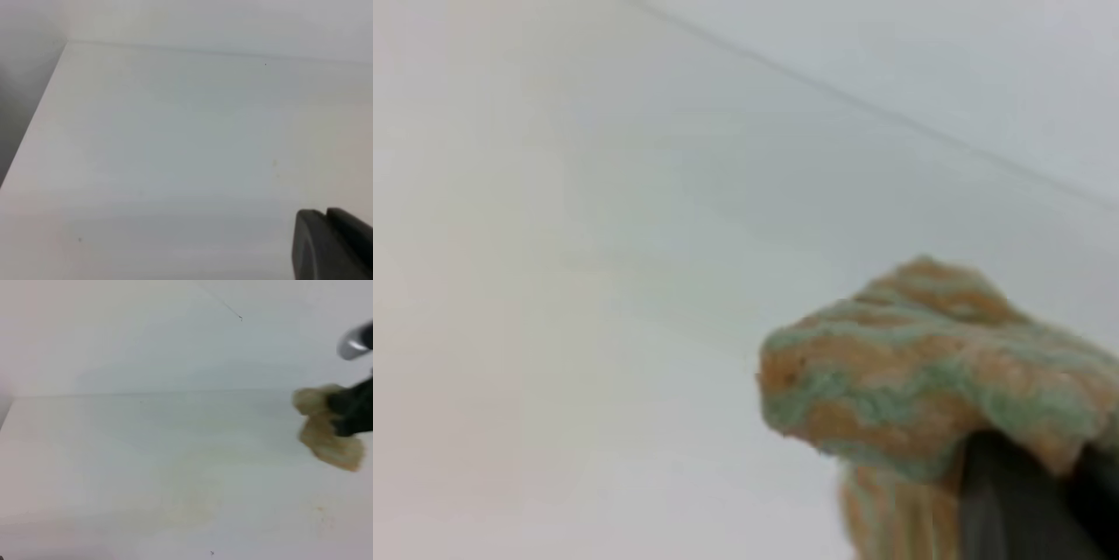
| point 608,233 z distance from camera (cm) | 44.2 |
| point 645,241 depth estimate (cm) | 44.4 |
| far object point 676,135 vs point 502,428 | point 676,135 |
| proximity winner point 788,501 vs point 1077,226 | point 788,501 |
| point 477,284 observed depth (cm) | 41.5 |
